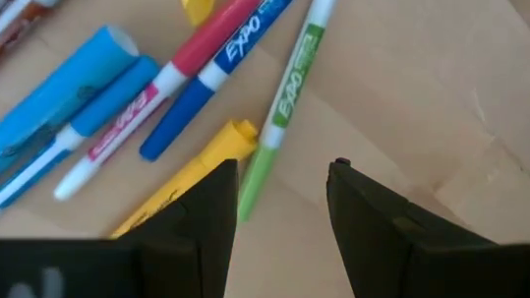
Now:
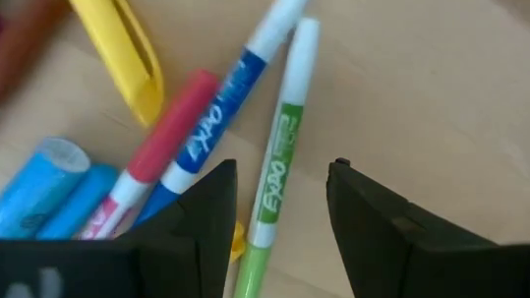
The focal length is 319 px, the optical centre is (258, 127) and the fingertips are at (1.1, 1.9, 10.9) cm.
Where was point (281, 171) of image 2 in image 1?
[297, 82]
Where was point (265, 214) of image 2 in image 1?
[279, 118]
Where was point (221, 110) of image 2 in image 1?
[259, 21]
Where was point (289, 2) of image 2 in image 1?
out of view
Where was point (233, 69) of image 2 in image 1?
out of view
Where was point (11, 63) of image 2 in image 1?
out of view
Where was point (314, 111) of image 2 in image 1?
[332, 35]
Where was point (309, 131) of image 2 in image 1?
[325, 52]
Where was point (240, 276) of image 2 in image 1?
[247, 174]
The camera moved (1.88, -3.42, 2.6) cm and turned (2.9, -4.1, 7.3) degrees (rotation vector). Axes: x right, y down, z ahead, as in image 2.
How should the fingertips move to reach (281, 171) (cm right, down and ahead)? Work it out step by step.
In image 1: (297, 82)
Lens distortion: small
Corrected for the turn = (297, 82) rotated by (-2.9, 4.1, -7.3) degrees = (315, 92)
Shift in y = 92 - 171 = -79 px
Pixels from centre = 92 - 127 = -35 px
Depth = (focal length * move down - pixels from centre * move ahead) / shift = (319 * (-3.42) - (-35) * 2.6) / (-79) = (-1090.98 - (-91)) / (-79) = -999.98 / (-79) = 12.7 cm
Right of the camera = (x - centre x) * depth / focal length = (281 - 258) * 12.7 / 319 = 0.9 cm
Down from the camera = (y - centre y) * depth / focal length = (171 - 127) * 12.7 / 319 = 1.8 cm
Offset = (right, down, depth) - fingertips = (0.9, 1.8, 12.7) - (1.1, 1.9, 10.9) = (-0.2, -0.1, 1.8) cm
Would closing now pinch that exact spot? no
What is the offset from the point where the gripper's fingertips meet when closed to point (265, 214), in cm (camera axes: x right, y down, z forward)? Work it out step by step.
In image 1: (279, 118)
Lens distortion: small
Corrected for the turn = (279, 118) rotated by (-2.9, 4.1, -7.3) degrees = (302, 130)
Shift in y = 130 - 214 = -84 px
Pixels from centre = 130 - 127 = 3 px
Depth = (focal length * move down - pixels from centre * move ahead) / shift = (319 * (-3.42) - 3 * 2.6) / (-84) = (-1090.98 - 7.8) / (-84) = -1098.78 / (-84) = 13.1 cm
Right of the camera = (x - centre x) * depth / focal length = (265 - 258) * 13.1 / 319 = 0.3 cm
Down from the camera = (y - centre y) * depth / focal length = (214 - 127) * 13.1 / 319 = 3.6 cm
Offset = (right, down, depth) - fingertips = (0.3, 3.6, 13.1) - (1.1, 1.9, 10.9) = (-0.8, 1.7, 2.2) cm
Would closing now pinch that exact spot? no
